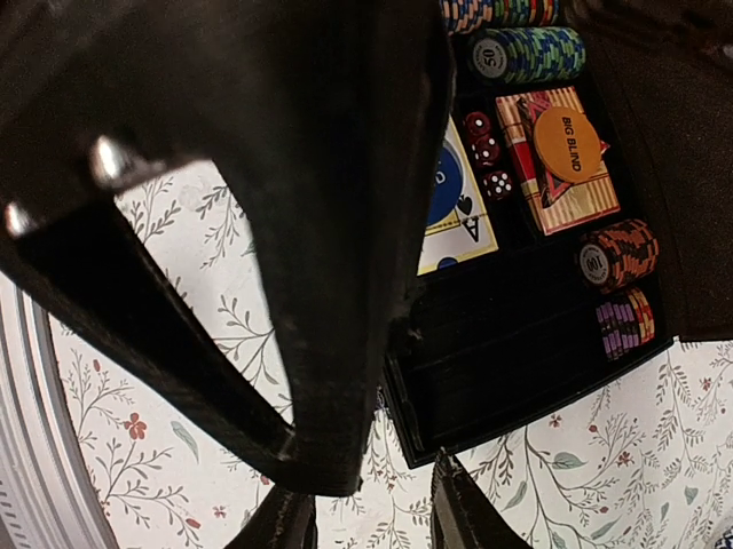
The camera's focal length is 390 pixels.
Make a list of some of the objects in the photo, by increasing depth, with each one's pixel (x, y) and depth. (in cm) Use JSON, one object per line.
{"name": "orange big blind button", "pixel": [566, 142], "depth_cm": 20.3}
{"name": "playing card deck", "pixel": [567, 206], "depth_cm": 21.6}
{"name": "red die", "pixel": [497, 184], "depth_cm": 21.8}
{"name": "red die", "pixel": [486, 151], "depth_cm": 21.9}
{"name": "red die", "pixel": [477, 124], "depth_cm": 21.9}

